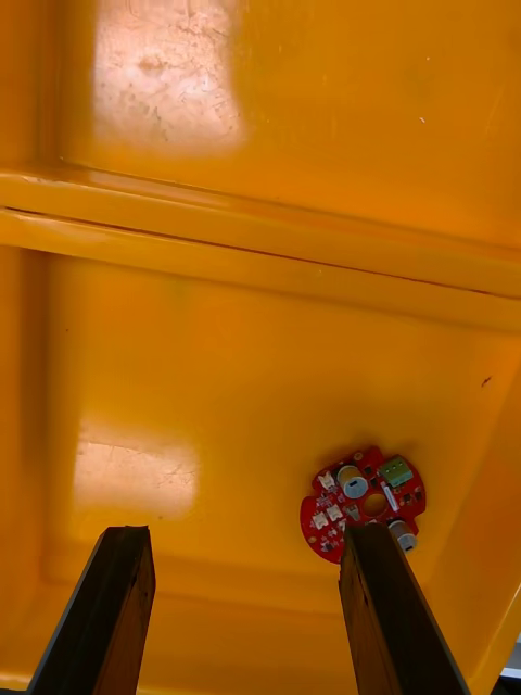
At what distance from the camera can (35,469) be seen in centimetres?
28.9

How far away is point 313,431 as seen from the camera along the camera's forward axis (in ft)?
0.943

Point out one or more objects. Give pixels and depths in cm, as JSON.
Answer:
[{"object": "spare board", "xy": [364, 502], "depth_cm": 29.9}]

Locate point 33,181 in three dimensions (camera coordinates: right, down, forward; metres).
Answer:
(-0.092, -0.065, 0.178)

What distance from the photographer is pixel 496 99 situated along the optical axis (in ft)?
0.731

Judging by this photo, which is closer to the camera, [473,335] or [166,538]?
[473,335]

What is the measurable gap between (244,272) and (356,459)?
0.167 meters

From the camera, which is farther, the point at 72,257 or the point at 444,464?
the point at 444,464

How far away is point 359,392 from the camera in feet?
0.911

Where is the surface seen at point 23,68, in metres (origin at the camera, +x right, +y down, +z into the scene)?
(-0.110, -0.130, 0.204)

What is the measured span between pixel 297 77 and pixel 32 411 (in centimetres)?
25.1

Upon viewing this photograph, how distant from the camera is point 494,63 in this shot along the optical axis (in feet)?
0.714

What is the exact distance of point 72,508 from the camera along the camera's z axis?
31.1 centimetres

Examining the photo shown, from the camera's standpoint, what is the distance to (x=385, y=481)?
293 mm

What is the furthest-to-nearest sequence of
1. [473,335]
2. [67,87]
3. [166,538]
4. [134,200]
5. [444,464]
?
[166,538]
[444,464]
[473,335]
[67,87]
[134,200]

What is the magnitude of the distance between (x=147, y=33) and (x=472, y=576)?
0.385m

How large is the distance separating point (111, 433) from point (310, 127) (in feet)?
0.747

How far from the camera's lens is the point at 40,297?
0.838 feet
